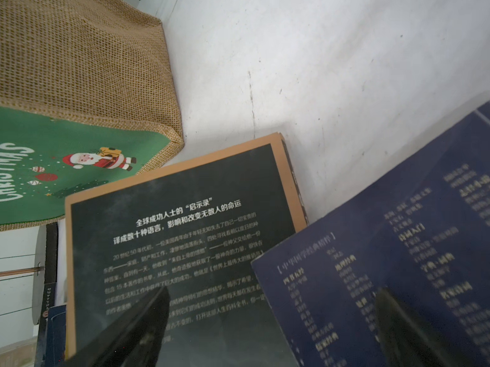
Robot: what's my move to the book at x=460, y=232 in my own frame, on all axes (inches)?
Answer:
right 2.8 inches, up 1.4 inches and forward 0.0 inches
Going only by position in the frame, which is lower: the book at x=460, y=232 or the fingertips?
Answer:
the fingertips
